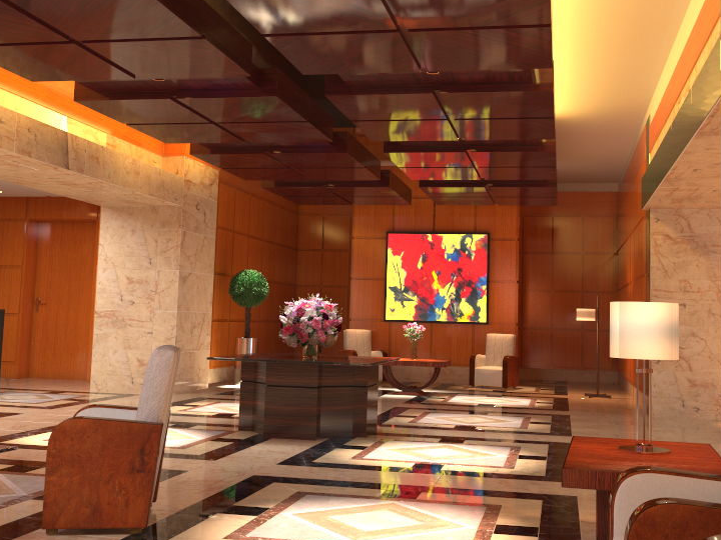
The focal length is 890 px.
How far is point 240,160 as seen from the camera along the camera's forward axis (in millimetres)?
12204

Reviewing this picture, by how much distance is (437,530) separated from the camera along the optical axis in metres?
4.95

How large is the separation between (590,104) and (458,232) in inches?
208

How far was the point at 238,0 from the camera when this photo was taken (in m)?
5.98

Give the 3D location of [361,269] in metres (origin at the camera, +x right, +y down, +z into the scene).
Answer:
(0.01, -0.01, 17.31)

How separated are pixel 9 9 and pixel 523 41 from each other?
3.75 metres

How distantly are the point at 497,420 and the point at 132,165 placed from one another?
5.65m

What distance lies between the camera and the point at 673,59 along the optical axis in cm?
930

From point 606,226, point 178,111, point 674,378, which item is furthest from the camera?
point 606,226

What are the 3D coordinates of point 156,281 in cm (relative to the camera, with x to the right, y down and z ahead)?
(-299, 16, 1314)

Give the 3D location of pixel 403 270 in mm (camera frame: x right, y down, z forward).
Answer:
(821, 6, 17058)

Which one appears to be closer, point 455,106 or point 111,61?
point 111,61

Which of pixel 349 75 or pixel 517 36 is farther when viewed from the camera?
pixel 349 75

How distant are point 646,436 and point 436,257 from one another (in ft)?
26.1

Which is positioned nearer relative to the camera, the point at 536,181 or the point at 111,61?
the point at 111,61

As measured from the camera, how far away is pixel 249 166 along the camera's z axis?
41.6ft

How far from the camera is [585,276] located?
60.6 feet

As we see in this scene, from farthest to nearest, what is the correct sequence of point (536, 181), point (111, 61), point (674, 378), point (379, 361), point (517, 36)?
1. point (536, 181)
2. point (674, 378)
3. point (379, 361)
4. point (111, 61)
5. point (517, 36)

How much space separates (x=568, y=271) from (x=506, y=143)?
8.25 metres

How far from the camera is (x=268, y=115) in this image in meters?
9.40

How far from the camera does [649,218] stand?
11691 mm

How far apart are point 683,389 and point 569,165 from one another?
6.30 metres

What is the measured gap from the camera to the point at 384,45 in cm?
685
